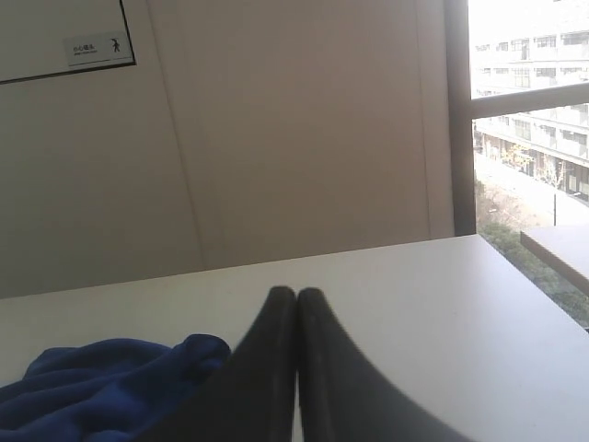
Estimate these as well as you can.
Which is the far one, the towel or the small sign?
the small sign

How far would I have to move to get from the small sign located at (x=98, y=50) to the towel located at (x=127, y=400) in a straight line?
73.7 cm

